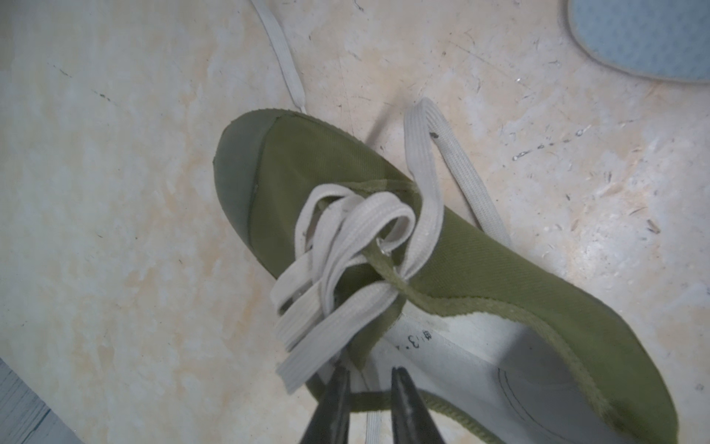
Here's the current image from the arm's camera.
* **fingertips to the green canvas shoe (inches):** 1.5
